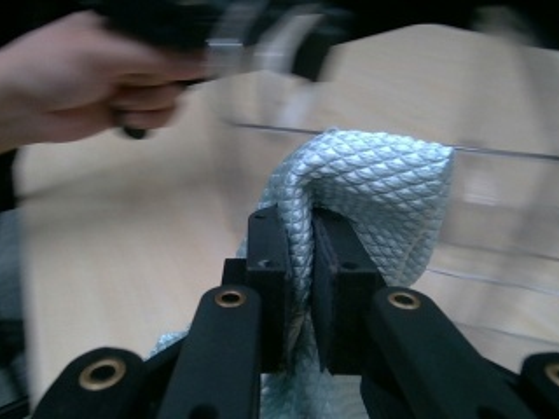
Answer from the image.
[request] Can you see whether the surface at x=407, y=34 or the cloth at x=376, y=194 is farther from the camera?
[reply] surface at x=407, y=34
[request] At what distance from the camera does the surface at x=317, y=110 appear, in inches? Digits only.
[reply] 15.4
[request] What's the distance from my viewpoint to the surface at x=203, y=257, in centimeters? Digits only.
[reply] 23.7
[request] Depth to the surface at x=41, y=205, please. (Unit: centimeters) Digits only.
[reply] 28.9
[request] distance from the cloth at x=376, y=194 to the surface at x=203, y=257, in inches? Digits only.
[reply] 6.5
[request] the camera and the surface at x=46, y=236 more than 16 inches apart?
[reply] No
